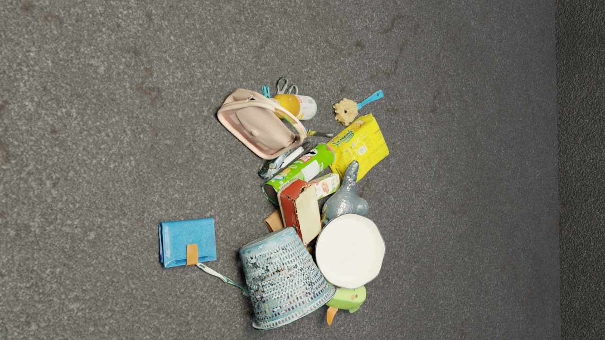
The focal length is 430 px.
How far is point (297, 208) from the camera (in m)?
1.104
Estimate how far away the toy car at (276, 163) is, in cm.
116.8
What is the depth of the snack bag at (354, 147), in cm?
136.8
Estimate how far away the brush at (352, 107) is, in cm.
140.8
